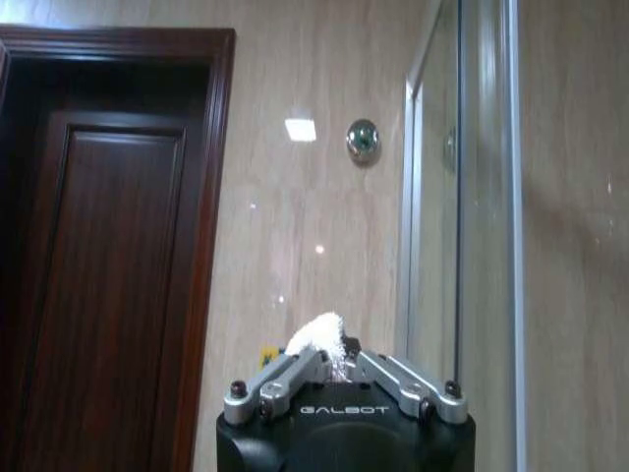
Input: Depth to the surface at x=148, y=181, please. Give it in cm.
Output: ~105.0 cm
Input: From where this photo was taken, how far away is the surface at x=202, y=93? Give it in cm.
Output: ~103.6 cm
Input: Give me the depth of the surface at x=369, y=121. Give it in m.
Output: ~0.863 m
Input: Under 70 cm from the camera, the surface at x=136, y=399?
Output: no
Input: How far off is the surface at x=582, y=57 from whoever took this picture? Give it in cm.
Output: ~83.1 cm
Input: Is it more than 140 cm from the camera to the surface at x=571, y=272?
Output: no
